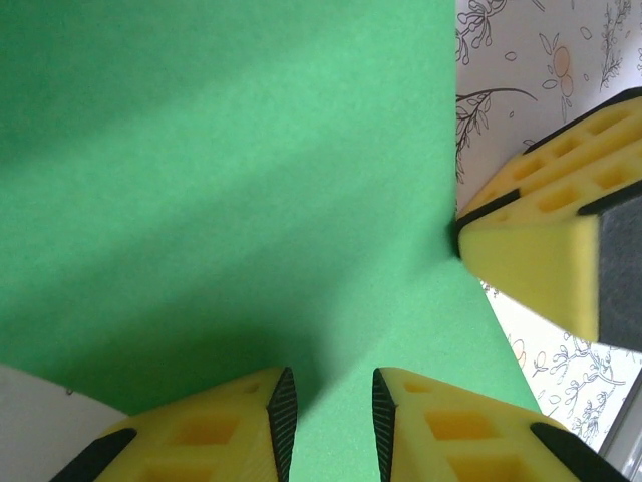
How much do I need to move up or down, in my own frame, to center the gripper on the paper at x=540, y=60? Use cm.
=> up: 6.9
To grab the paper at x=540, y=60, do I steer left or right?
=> right
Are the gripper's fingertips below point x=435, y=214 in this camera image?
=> yes
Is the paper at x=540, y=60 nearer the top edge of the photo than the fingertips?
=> yes
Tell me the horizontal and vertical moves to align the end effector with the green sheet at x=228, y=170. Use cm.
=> left: 2.2 and up: 5.0
